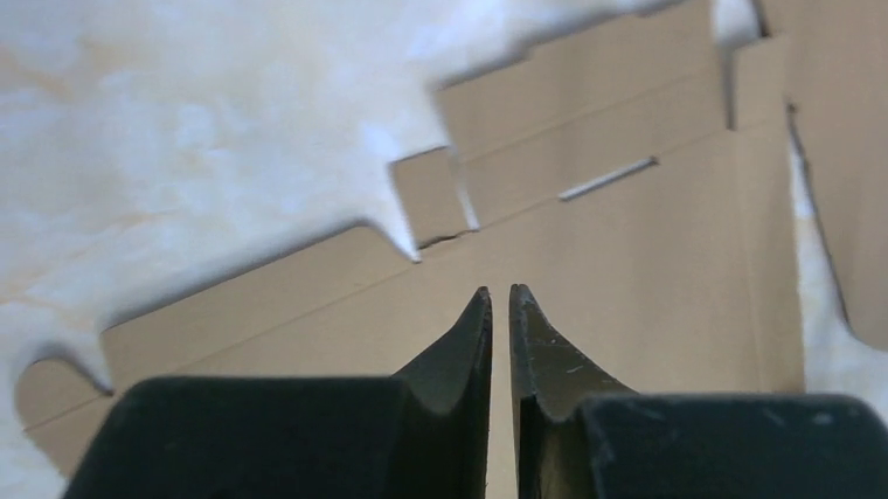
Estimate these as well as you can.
**Question:** How far ahead of your fingertips is the cardboard located at (651, 260), counting only the way the gripper faces in mm?
**Answer:** 74 mm

**Question:** hmm, the cardboard located at (651, 260)... left of my hand or right?
**Answer:** right

